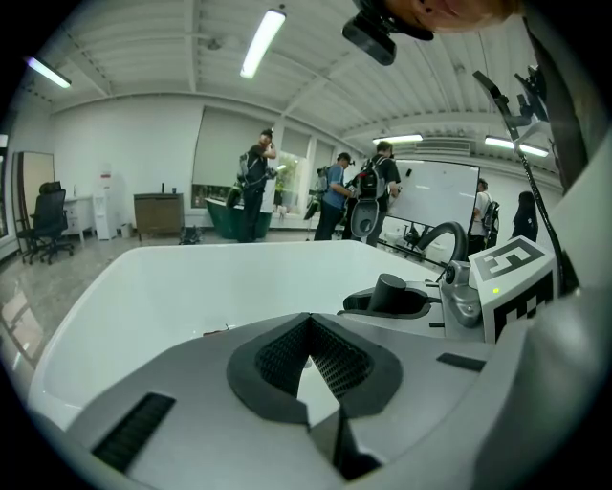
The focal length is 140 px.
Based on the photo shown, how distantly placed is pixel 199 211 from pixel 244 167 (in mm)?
1544

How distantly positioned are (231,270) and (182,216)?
248.1 centimetres

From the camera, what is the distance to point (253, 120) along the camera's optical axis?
2.389 metres

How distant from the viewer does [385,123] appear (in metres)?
2.281

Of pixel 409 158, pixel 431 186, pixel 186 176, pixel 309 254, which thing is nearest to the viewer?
pixel 309 254

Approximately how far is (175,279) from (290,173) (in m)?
3.436

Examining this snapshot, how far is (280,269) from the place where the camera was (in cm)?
65.6

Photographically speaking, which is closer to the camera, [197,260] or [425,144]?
[197,260]

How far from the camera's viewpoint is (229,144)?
2.354m

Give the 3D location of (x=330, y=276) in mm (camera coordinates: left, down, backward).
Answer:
(-118, 171, -735)

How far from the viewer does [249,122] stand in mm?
2371

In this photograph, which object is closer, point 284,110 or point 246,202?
point 246,202

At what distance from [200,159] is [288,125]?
2023mm

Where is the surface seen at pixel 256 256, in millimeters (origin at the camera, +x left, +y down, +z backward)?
(232, 58, -636)

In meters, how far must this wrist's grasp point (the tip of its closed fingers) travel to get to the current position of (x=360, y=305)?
0.075

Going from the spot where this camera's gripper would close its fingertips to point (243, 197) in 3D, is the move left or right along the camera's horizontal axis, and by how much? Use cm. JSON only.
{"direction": "left", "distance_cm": 89.6}

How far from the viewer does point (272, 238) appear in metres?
2.731

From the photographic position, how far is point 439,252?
8.109 feet

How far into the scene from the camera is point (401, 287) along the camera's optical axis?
0.393 ft

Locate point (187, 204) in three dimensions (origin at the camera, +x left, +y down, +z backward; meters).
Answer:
(2.347, -0.766, -2.305)

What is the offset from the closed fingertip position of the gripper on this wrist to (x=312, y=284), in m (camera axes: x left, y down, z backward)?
(-0.014, 0.147, -0.571)

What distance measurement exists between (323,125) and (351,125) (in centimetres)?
67.8

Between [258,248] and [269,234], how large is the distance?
2377mm

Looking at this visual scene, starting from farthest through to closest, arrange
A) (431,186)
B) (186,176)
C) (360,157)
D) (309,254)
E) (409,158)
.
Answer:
(360,157), (409,158), (186,176), (431,186), (309,254)

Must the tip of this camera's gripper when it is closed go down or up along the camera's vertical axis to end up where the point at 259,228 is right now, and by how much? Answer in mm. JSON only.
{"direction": "up", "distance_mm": 328}

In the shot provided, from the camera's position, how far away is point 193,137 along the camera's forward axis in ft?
6.240

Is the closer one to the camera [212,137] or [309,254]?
[309,254]
